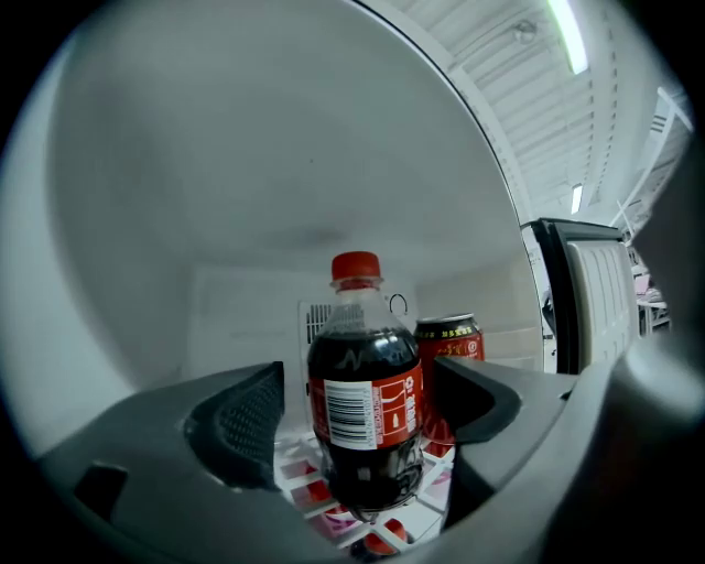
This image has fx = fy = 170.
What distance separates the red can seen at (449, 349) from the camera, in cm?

11.0cm.

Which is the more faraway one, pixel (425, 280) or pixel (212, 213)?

Pixel (425, 280).

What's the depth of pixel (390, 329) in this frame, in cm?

6.7cm.

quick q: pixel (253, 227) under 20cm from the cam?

Yep.

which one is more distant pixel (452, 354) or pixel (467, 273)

Pixel (467, 273).

